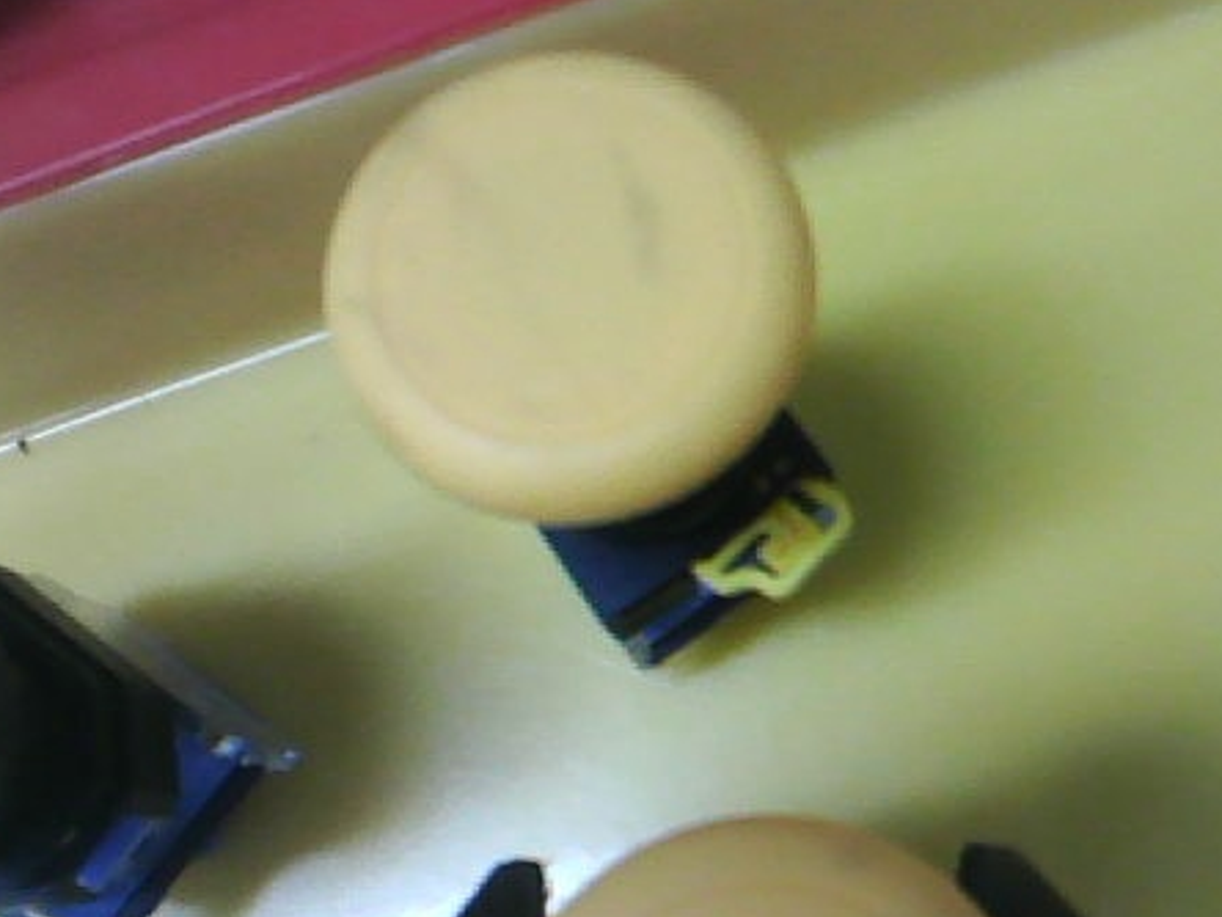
(1) The yellow button at [571, 276] less wide than 2 centimetres? Answer yes or no.
Solution: No
(2) Depth check: which is nearer the camera, the yellow button at [571, 276] or the yellow tray?
Solution: The yellow button
